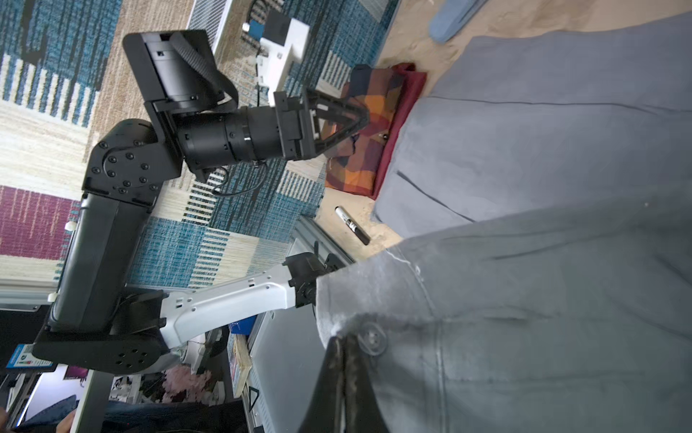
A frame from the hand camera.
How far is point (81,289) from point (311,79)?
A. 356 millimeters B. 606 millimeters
B
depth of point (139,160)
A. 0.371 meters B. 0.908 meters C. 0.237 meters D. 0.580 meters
C
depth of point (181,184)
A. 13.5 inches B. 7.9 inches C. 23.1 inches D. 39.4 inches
C
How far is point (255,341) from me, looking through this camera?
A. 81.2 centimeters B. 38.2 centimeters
A
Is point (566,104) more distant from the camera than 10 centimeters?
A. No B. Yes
B
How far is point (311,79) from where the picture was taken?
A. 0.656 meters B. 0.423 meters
A
